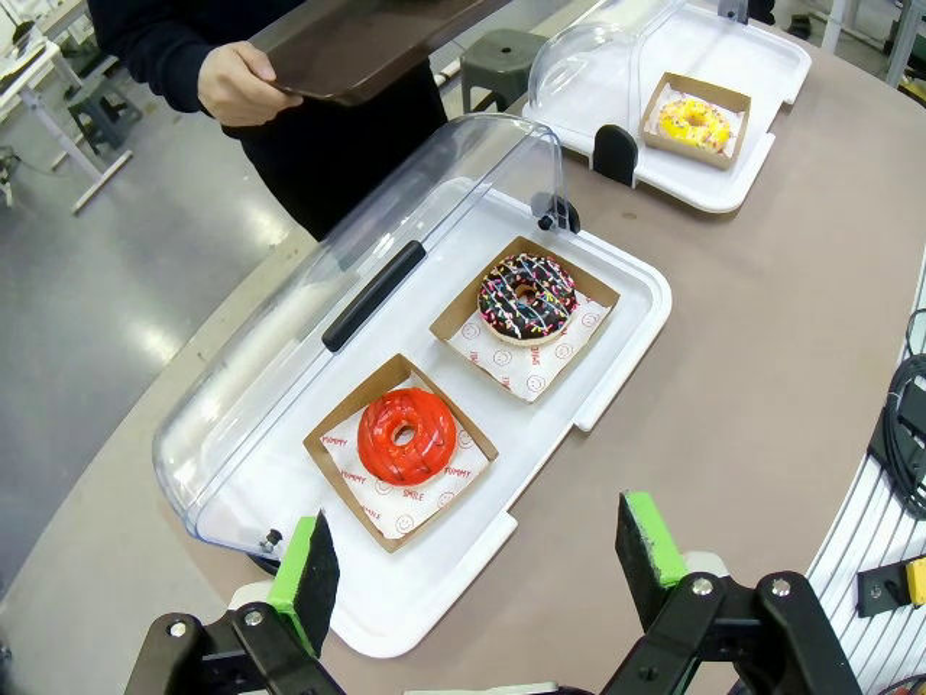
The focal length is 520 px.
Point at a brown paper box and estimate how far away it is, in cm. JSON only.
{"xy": [725, 97], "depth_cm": 59.2}
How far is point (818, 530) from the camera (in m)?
0.387
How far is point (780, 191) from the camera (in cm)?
54.3
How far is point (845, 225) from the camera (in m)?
0.508
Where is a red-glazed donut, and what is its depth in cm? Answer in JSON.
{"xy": [407, 409], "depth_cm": 46.6}
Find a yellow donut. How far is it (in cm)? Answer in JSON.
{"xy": [689, 122], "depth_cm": 57.2}
